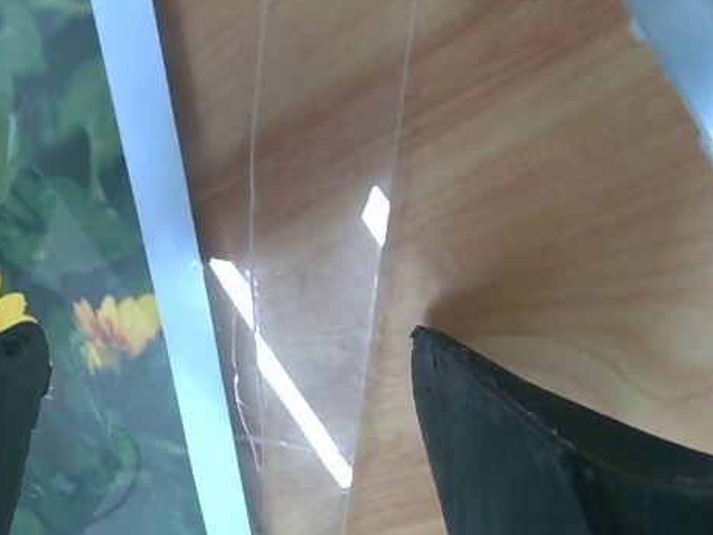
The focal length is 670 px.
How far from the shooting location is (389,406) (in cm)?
16.3

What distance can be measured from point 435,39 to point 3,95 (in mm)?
107

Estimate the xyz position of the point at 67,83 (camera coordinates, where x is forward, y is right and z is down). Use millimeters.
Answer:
(149, -68, -44)

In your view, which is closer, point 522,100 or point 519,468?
point 519,468

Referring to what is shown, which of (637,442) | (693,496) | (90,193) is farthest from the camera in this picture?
(90,193)

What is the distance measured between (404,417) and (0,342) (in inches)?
3.65

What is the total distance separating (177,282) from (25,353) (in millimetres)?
46

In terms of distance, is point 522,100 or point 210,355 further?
point 210,355

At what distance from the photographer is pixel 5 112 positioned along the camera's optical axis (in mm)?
158

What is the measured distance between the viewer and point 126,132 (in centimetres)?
14.9

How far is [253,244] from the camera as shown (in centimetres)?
15.6

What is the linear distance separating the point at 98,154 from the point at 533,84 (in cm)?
9.8

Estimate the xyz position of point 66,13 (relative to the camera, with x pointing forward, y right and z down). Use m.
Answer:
(0.141, -0.065, -0.057)

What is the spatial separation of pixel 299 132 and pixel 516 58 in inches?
1.77

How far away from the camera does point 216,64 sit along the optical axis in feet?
0.459

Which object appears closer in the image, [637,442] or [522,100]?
[637,442]

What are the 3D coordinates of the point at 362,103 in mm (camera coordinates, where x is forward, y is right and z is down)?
(134, 1, -33)

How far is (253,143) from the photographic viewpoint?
0.145 metres

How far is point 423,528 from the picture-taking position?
176 mm

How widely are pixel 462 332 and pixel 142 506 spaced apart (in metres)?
0.123

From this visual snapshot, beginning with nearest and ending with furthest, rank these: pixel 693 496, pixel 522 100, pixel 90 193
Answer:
pixel 693 496 → pixel 522 100 → pixel 90 193

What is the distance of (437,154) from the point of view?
0.441 ft

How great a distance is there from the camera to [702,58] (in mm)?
115
